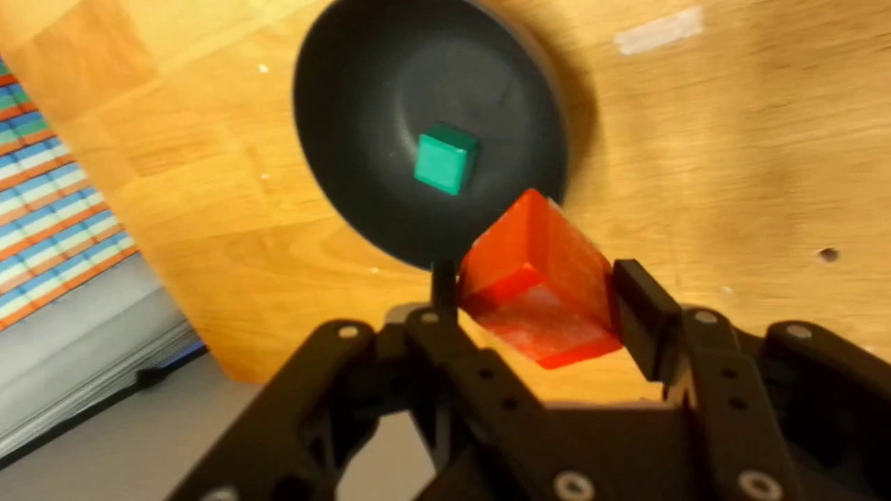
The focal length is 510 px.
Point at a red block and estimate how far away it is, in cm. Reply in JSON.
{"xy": [543, 285], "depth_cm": 13.3}
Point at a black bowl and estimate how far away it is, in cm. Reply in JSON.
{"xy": [341, 112], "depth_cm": 35.3}
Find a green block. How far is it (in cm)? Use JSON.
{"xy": [445, 161], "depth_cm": 33.5}
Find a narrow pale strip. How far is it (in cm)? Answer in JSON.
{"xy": [658, 31], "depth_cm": 26.6}
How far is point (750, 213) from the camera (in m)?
0.296
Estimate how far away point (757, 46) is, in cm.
25.2
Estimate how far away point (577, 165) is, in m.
0.326
